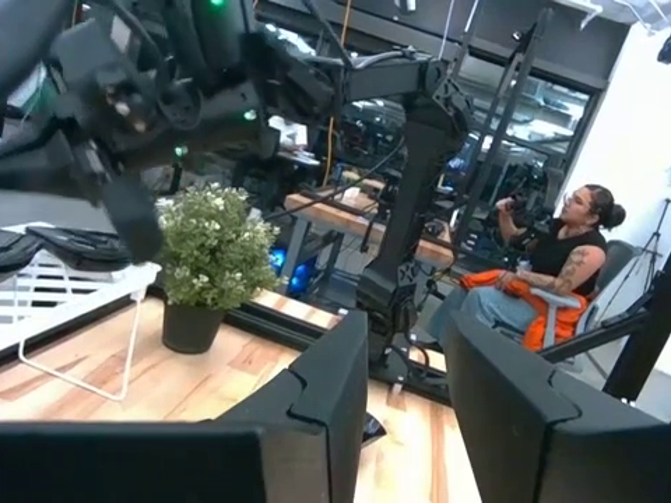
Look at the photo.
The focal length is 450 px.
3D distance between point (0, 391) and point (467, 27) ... 4.41 metres
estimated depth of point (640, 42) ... 3.52 metres
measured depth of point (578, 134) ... 3.88 metres
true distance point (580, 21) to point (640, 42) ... 0.55 metres
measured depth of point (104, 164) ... 0.32 metres
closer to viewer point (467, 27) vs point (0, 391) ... Point (0, 391)
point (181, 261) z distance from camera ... 0.51 metres
